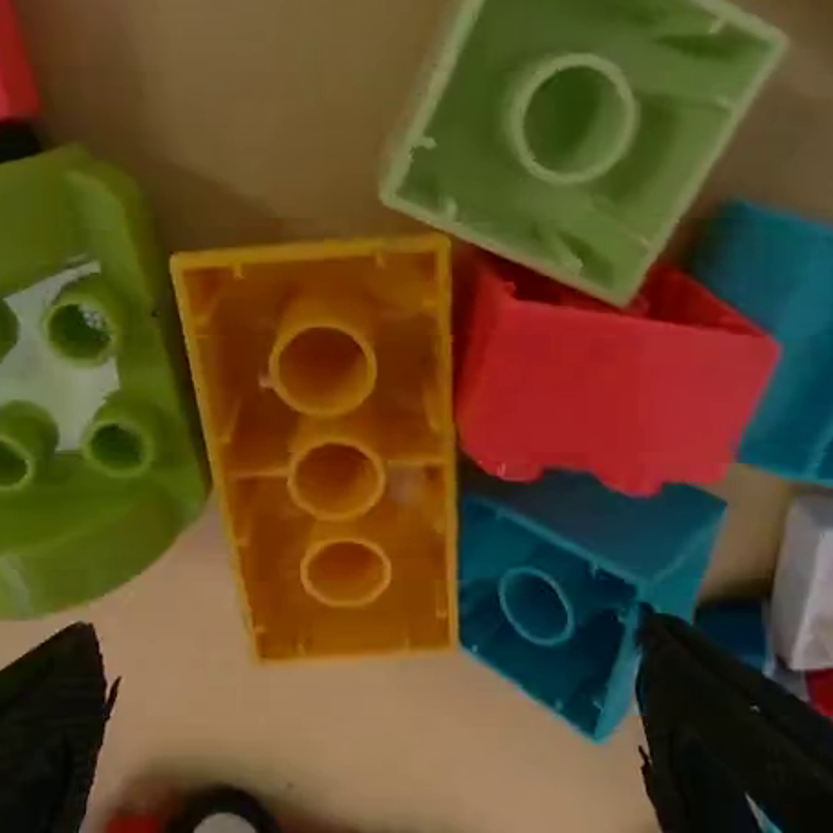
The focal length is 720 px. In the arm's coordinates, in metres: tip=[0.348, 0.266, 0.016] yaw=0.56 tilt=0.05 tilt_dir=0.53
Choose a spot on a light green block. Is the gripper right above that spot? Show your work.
Light green block: at (583, 119)
Where the gripper would land: (367, 590)
Gap right in the picture ≈ 0.026 m
Gap up in the picture ≈ 0.065 m
Picture right, in the arm's axes = (cos(yaw), sin(yaw)) = (cos(0.56), sin(0.56)) = (0.847, 0.531)
Picture up, in the arm's axes = (-sin(yaw), cos(yaw)) = (-0.531, 0.847)
Move = gap right × picture right + gap up × picture up = 0.026 × (0.847, 0.531) + 0.065 × (-0.531, 0.847) = (-0.012, 0.069) m
Target = tip + move = (0.348, 0.266) + (-0.012, 0.069) = (0.336, 0.335) m
Distance to move = √((-0.012)² + 0.069²) = 0.070 m
Lined up (within 0.02 m)? 0.070 ≥ 0.02, so no
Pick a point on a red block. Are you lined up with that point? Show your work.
Red block: at (601, 385)
Where the gripper would land: (367, 590)
Gap right in the picture ≈ 0.027 m
Gap up in the picture ≈ 0.037 m
Picture right, in the arm's axes = (cos(yaw), sin(yaw)) = (cos(0.56), sin(0.56)) = (0.847, 0.531)
Picture up, in the arm's axes = (-sin(yaw), cos(yaw)) = (-0.531, 0.847)
Move = gap right × picture right + gap up × picture up = 0.027 × (0.847, 0.531) + 0.037 × (-0.531, 0.847) = (0.003, 0.046) m
Target = tip + move = (0.348, 0.266) + (0.003, 0.046) = (0.351, 0.312) m
Distance to move = √(0.003² + 0.046²) = 0.046 m
Lined up (within 0.02 m)? 0.046 ≥ 0.02, so no
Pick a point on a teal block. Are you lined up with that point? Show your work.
Teal block: at (546, 579)
Where the gripper would land: (367, 590)
Gap right in the picture ≈ 0.029 m
Gap up in the picture ≈ -0.005 m
Picture right, in the arm's axes = (cos(yaw), sin(yaw)) = (cos(0.56), sin(0.56)) = (0.847, 0.531)
Picture up, in the arm's axes = (-sin(yaw), cos(yaw)) = (-0.531, 0.847)
Move = gap right × picture right + gap up × picture up = 0.029 × (0.847, 0.531) + (-0.005) × (-0.531, 0.847) = (0.027, 0.011) m
Target = tip + move = (0.348, 0.266) + (0.027, 0.011) = (0.375, 0.277) m
Distance to move = √(0.027² + 0.011²) = 0.029 m
Lined up (within 0.02 m)? 0.029 ≥ 0.02, so no
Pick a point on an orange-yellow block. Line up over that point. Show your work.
Orange-yellow block: at (337, 451)
Where the gripper would land: (367, 590)
Gap right in the picture ≈ -0.004 m
Gap up in the picture ≈ 0.020 m
Picture right, in the arm's axes = (cos(yaw), sin(yaw)) = (cos(0.56), sin(0.56)) = (0.847, 0.531)
Picture up, in the arm's axes = (-sin(yaw), cos(yaw)) = (-0.531, 0.847)
Move = gap right × picture right + gap up × picture up = -0.004 × (0.847, 0.531) + 0.020 × (-0.531, 0.847) = (-0.014, 0.015) m
Target = tip + move = (0.348, 0.266) + (-0.014, 0.015) = (0.334, 0.281) m
Distance to move = √((-0.014)² + 0.015²) = 0.021 m
Lined up to begin with (within 0.02 m)? 0.021 ≥ 0.02, so no
